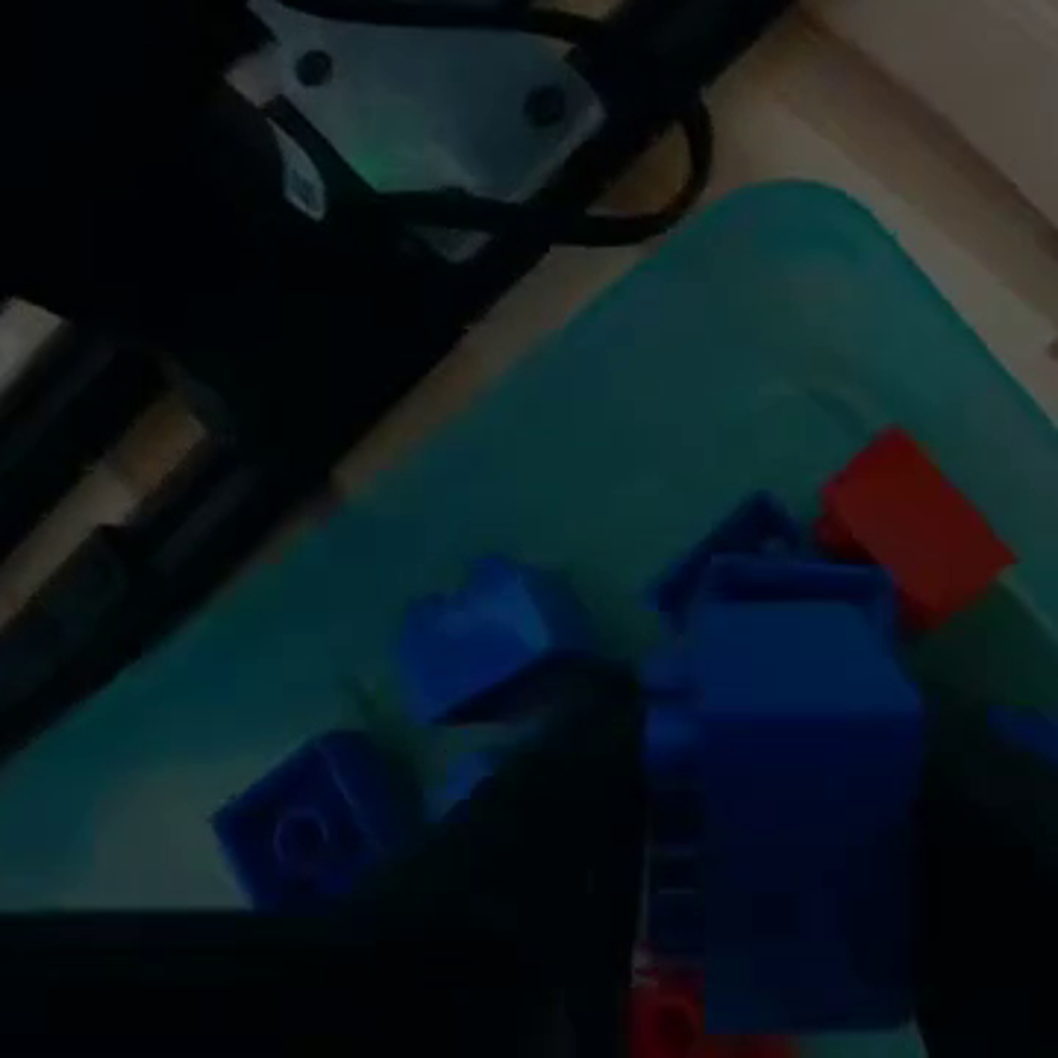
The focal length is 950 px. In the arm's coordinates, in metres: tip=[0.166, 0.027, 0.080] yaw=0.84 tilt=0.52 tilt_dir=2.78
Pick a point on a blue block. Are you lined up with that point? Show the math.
Blue block: at (792, 721)
Spot straight below the gripper: (752, 702)
Error right in the image ≈ 0.006 m
Error up in the image ≈ 0.000 m
Image right, in the arm's axes = (cos(yaw), sin(yaw)) = (cos(0.84), sin(0.84)) = (0.667, 0.745)
Image up, in the arm's axes = (-sin(yaw), cos(yaw)) = (-0.745, 0.667)
Move = error right · image right + error up · image up = 0.006 · (0.667, 0.745) + 0.000 · (-0.745, 0.667) = (0.004, 0.004) m
Goal = tip + move = (0.166, 0.027) + (0.004, 0.004) = (0.170, 0.031) m
Length of the move = √(0.004² + 0.004²) = 0.006 m
Lined up (within 0.02 m)? 0.006 < 0.02, so yes
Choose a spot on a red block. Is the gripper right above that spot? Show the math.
Red block: at (915, 527)
Spot straight below the gripper: (752, 702)
Error right in the image ≈ 0.022 m
Error up in the image ≈ 0.028 m
Image right, in the arm's axes = (cos(yaw), sin(yaw)) = (cos(0.84), sin(0.84)) = (0.667, 0.745)
Image up, in the arm's axes = (-sin(yaw), cos(yaw)) = (-0.745, 0.667)
Move = error right · image right + error up · image up = 0.022 · (0.667, 0.745) + 0.028 · (-0.745, 0.667) = (-0.006, 0.035) m
Goal = tip + move = (0.166, 0.027) + (-0.006, 0.035) = (0.160, 0.062) m
Length of the move = √((-0.006)² + 0.035²) = 0.036 m
Lined up (within 0.02 m)? 0.036 ≥ 0.02, so no
